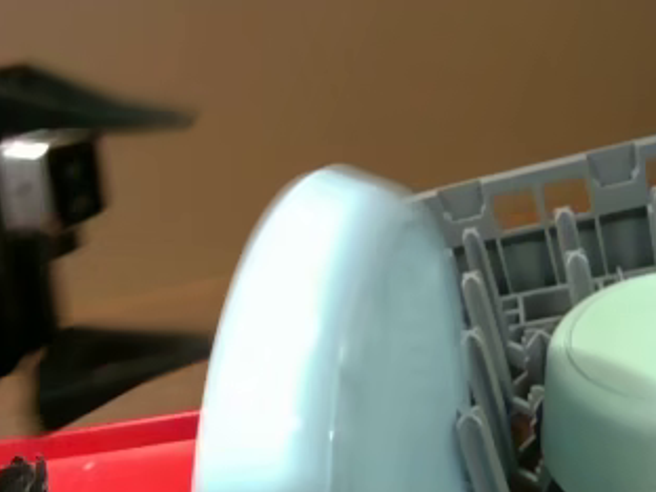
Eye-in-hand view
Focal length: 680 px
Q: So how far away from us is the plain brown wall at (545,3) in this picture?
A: 52.6 cm
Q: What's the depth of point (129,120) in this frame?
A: 24.4 cm
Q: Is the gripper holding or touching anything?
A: No, the black gripper jaws appear to be empty.
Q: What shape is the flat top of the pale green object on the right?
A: Round
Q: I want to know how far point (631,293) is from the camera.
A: 27.1 cm
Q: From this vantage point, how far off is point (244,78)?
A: 61.6 cm
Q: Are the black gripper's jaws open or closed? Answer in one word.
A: Open
